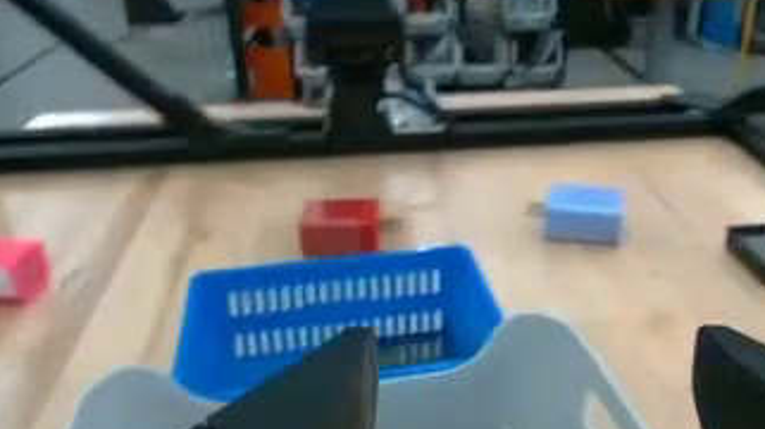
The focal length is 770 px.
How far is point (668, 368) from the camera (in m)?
0.42
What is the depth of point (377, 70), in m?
0.71
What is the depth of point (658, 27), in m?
2.60
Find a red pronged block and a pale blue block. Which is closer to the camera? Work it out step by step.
Red pronged block: pixel (3, 260), depth: about 47.3 cm
Pale blue block: pixel (585, 208), depth: about 54.5 cm
Depths: 47.3 < 54.5
Closer to the camera: red pronged block
